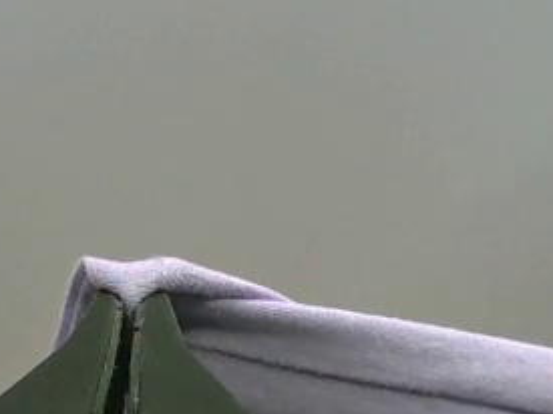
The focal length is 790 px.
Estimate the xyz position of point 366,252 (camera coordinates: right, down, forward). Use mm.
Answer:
(99, 51, 914)

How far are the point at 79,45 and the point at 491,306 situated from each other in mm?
595

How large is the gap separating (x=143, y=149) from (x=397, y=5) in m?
0.285

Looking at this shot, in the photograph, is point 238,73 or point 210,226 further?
point 210,226

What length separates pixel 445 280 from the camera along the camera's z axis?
3.164 ft

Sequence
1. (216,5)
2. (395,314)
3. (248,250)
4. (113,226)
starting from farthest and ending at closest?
(395,314)
(248,250)
(113,226)
(216,5)

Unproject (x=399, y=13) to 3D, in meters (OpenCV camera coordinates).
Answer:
(0.118, -0.190, 0.791)

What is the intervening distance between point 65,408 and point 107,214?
73.1 centimetres

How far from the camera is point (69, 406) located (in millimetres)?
84

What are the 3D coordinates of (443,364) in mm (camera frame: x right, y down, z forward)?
(32, 31, 159)

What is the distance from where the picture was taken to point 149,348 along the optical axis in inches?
4.13

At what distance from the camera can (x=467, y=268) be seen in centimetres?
96.6

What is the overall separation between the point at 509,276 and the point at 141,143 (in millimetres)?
486

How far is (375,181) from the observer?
2.868 feet

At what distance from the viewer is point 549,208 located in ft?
3.143

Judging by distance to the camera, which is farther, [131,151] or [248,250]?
[248,250]

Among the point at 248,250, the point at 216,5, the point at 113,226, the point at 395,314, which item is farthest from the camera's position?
the point at 395,314

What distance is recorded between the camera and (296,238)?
34.59 inches

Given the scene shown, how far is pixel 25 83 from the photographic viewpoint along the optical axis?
713 mm

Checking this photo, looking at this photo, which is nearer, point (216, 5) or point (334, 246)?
point (216, 5)

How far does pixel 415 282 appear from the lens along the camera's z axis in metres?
0.953

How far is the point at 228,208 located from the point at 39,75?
0.243 meters

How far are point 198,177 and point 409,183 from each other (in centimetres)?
23.7
